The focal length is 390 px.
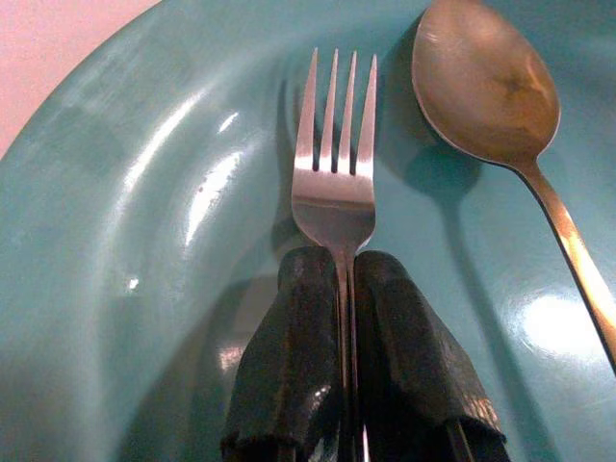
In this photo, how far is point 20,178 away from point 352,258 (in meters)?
0.079

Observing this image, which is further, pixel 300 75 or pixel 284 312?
pixel 300 75

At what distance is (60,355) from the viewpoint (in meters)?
0.083

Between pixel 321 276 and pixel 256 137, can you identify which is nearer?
pixel 321 276

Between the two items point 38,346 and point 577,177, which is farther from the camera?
point 577,177

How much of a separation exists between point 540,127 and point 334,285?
2.89 inches

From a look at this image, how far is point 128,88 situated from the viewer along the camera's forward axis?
100 mm

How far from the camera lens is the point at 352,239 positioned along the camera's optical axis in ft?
0.339

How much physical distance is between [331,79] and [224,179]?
44 millimetres

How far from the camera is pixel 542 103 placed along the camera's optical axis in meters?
0.108

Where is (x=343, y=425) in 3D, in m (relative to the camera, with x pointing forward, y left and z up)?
(0.070, -0.006, -0.035)

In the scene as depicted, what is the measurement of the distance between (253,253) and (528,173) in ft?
0.247

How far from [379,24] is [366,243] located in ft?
0.215

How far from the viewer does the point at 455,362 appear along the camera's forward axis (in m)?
0.062

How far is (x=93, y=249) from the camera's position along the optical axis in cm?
9.1

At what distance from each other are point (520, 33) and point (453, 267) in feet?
0.245

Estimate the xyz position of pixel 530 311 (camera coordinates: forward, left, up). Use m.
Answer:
(0.104, -0.059, -0.021)

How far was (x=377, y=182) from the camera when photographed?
112 millimetres

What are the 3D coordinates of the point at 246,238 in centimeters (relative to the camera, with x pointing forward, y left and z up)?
(10.5, 1.7, -0.2)

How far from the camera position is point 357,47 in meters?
0.116

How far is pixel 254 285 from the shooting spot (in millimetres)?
102
